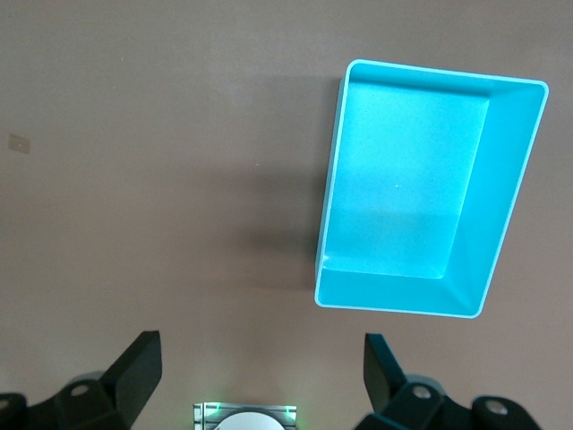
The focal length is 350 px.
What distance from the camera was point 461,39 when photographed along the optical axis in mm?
475

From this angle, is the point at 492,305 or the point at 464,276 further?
the point at 492,305

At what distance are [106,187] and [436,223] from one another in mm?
522

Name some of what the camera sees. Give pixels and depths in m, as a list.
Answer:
- turquoise bin (511, 197): 0.436 m

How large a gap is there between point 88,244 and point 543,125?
727mm

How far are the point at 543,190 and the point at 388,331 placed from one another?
340 mm

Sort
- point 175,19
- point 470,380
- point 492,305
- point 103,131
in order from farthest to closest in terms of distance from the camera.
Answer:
1. point 470,380
2. point 492,305
3. point 103,131
4. point 175,19

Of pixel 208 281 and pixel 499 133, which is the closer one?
pixel 499 133

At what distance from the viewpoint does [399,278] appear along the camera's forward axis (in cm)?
57.3

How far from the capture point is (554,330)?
61.7 centimetres

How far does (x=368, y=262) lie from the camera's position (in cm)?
57.3

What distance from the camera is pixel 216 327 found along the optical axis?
1.987 feet

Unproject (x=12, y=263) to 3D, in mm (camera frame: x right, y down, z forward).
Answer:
(-456, 78, 566)

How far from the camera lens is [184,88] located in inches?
19.26

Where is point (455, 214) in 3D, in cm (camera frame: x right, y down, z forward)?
(26.6, -0.3, 55.0)

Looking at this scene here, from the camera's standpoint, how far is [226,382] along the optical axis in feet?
2.10

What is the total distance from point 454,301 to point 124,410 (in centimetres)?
51.1

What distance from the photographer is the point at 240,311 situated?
59.7 centimetres
